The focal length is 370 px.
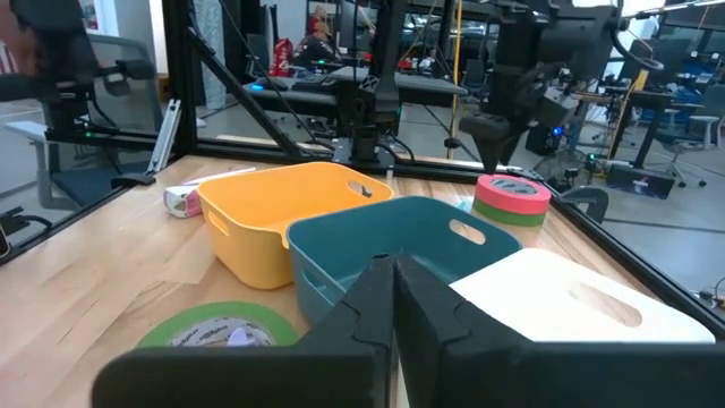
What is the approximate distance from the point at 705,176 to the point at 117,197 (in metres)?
5.807

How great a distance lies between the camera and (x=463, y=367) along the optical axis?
0.051 m

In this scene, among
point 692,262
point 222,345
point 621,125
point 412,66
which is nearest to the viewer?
point 222,345

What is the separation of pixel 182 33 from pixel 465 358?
76.5 cm

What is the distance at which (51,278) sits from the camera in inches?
14.00

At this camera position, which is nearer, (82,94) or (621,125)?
(82,94)

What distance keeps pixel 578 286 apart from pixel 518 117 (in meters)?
0.270

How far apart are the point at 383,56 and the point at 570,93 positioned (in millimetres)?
332

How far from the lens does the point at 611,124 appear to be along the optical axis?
368.0cm

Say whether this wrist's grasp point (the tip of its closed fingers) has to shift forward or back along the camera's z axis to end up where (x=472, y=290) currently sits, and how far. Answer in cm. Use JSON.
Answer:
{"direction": "forward", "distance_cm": 17.0}

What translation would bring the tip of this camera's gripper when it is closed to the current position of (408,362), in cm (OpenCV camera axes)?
(0.1, 1.7, -2.6)

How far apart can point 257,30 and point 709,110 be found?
5673mm

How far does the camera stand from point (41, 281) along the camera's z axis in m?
0.350

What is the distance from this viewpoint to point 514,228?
0.568m

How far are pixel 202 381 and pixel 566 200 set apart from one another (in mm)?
744

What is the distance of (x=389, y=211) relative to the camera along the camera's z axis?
41.7 cm

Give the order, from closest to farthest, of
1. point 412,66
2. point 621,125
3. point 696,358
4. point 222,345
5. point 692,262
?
point 696,358 → point 222,345 → point 412,66 → point 692,262 → point 621,125

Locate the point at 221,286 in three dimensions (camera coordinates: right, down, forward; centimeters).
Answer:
(-14.1, 8.2, 37.2)

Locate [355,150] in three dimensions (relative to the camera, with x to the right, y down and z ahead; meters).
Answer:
(-0.009, -0.113, 0.742)

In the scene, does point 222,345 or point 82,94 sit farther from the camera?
point 82,94

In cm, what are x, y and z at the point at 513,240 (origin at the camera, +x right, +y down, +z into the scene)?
(15.3, 3.5, 36.1)

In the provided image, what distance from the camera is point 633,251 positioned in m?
0.494

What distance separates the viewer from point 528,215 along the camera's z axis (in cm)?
57.2

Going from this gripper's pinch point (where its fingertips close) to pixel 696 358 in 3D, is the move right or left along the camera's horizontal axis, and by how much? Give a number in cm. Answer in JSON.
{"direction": "right", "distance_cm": 2.1}

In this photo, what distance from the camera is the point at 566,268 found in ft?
1.047

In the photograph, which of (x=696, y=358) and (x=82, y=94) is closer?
(x=696, y=358)

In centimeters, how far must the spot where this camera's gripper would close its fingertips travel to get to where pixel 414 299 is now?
3.4
